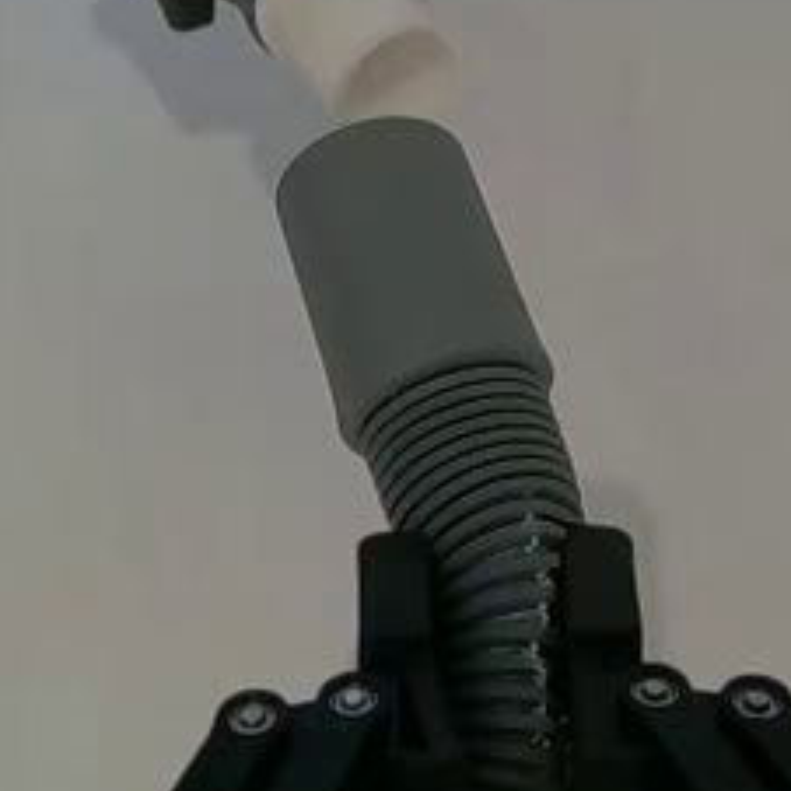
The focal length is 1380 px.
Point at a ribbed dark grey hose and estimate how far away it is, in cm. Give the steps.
Pixel: (439, 369)
Edges: (383, 503), (566, 456)
Apparent size = √((566 - 383)² + (503 - 456)²) = 189 px
Real size ≈ 2.4 cm
Distance = focal length × real size / apparent size = 1380 × 2.4 / 189 = 17.5 cm
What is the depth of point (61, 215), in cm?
34.6
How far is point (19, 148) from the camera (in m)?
0.356
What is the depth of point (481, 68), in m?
0.415
